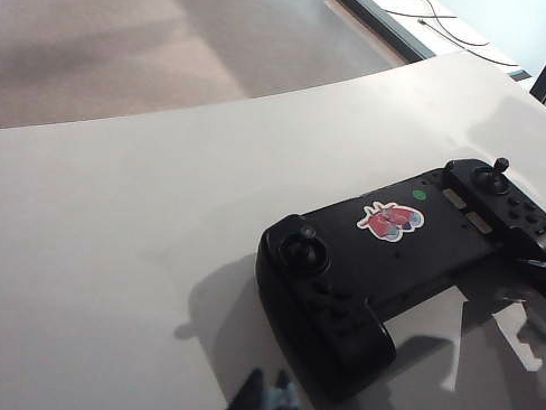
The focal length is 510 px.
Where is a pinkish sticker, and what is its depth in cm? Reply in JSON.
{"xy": [389, 221], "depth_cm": 34.6}
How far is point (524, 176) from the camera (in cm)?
46.5
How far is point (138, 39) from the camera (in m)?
1.663
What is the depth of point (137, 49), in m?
1.622
